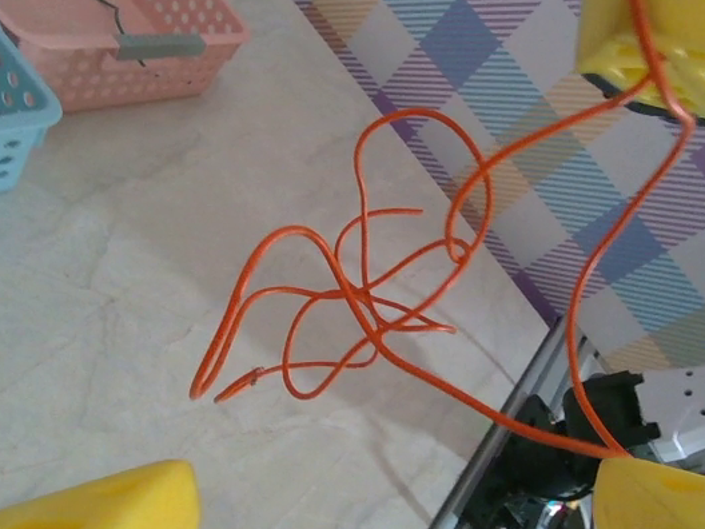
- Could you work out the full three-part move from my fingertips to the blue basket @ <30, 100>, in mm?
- 215 millimeters to the left, 38 millimeters up, 259 millimeters forward.
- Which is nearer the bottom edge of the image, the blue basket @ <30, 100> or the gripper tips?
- The gripper tips.
